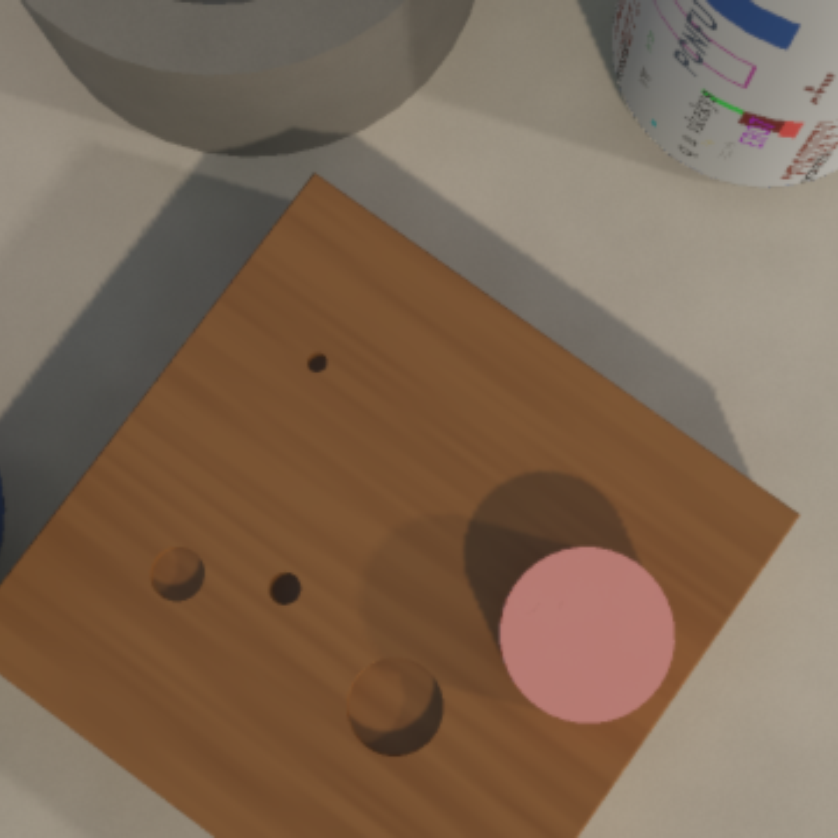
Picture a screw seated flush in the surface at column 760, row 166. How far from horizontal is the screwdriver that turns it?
roughly 0°
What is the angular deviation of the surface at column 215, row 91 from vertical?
roughly 0°
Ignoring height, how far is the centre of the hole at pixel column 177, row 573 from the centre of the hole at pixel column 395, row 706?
roughly 5 cm
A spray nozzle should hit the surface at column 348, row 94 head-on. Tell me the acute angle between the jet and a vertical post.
roughly 90°
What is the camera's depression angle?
roughly 81°
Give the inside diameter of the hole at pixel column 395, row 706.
roughly 2 cm
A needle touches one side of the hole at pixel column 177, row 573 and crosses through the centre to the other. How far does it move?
roughly 1 cm
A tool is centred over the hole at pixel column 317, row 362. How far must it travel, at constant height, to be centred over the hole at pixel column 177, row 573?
roughly 5 cm
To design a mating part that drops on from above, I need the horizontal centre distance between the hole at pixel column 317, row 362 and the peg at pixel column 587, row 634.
roughly 7 cm
